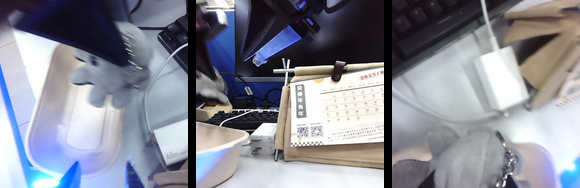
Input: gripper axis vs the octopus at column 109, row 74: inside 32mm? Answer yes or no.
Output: yes
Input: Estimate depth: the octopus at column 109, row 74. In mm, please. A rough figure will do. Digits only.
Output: 150
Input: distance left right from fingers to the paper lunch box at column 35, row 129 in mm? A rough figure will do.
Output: left 94
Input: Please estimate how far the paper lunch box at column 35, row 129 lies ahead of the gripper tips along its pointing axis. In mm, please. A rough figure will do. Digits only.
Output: 99
